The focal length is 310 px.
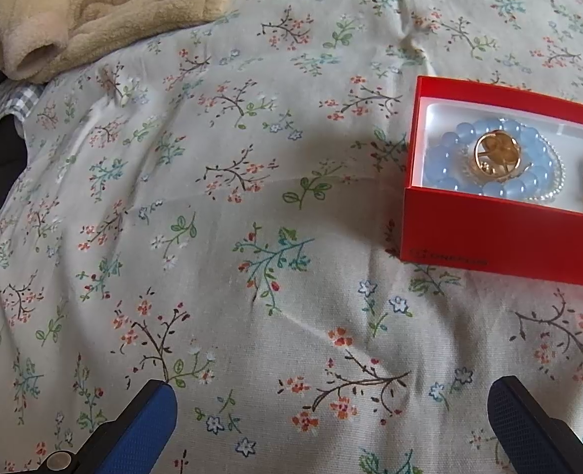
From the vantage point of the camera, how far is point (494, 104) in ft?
0.613

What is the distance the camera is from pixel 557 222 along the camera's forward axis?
0.416ft

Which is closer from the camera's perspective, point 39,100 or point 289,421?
point 289,421

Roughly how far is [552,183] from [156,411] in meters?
0.208

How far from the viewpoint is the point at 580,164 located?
6.57 inches

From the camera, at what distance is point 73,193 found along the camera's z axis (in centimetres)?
31.6

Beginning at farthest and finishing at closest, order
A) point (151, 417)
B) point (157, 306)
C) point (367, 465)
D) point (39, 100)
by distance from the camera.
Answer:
point (39, 100), point (157, 306), point (367, 465), point (151, 417)

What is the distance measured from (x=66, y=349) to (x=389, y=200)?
0.235 metres

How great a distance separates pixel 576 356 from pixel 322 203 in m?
0.166

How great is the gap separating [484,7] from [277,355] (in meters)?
0.374

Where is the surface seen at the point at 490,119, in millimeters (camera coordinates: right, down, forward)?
(114, -72, 185)

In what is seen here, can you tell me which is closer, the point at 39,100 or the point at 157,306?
the point at 157,306

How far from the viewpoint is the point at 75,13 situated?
0.483 m

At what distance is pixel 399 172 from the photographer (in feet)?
0.718

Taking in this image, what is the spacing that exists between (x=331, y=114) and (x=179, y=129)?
0.433 ft

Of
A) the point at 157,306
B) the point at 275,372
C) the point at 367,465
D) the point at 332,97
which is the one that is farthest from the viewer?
the point at 332,97

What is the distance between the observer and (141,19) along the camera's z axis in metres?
0.376

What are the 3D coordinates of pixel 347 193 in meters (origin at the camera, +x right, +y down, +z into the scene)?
(0.033, -0.026, 0.215)

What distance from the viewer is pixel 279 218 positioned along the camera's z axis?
216 mm

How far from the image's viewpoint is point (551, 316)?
5.93 inches

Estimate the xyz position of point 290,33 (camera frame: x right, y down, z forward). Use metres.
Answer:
(-0.006, -0.206, 0.332)

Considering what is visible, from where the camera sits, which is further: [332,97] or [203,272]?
[332,97]

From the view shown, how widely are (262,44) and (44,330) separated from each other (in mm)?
325
